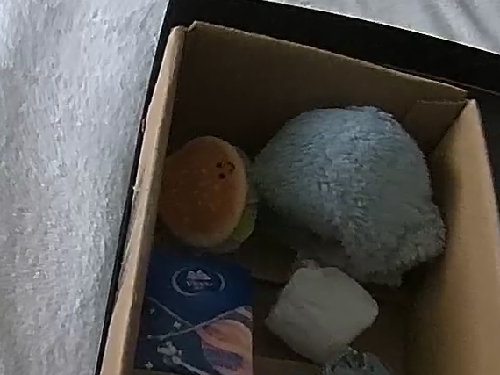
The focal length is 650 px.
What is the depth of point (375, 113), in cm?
28.6
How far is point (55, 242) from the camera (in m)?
0.326
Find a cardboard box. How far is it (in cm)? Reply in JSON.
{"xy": [477, 275], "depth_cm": 25.7}
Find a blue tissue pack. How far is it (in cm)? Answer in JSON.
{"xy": [199, 327], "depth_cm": 27.0}
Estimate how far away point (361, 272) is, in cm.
29.7
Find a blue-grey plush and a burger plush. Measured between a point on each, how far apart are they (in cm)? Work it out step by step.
Blue-grey plush: at (351, 196), depth ≈ 27.2 cm
Burger plush: at (206, 203), depth ≈ 29.9 cm
Offset in the image plane ≈ 6.1 cm
Depth offset = 29.9 − 27.2 = 2.7 cm
Straight-line distance = √(offset in the image plane² + depth offset²) = √(6.1² + 2.7²) = 6.7 cm
